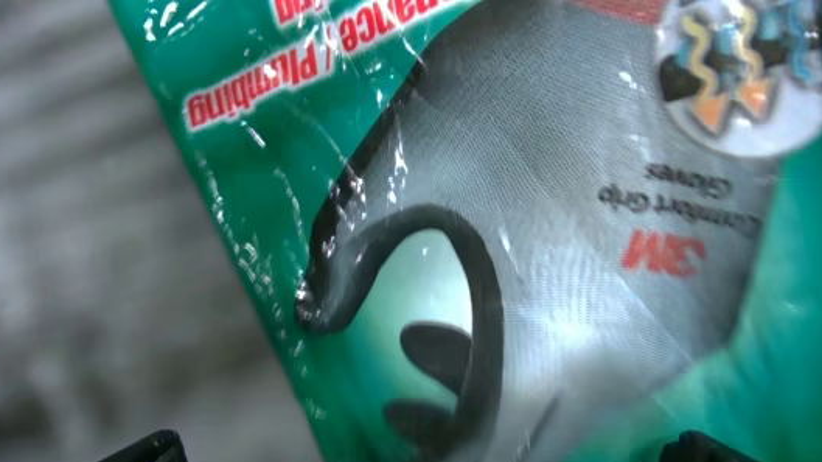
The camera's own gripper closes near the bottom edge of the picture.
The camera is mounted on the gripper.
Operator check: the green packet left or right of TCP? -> right
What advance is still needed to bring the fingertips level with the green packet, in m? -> 0.017
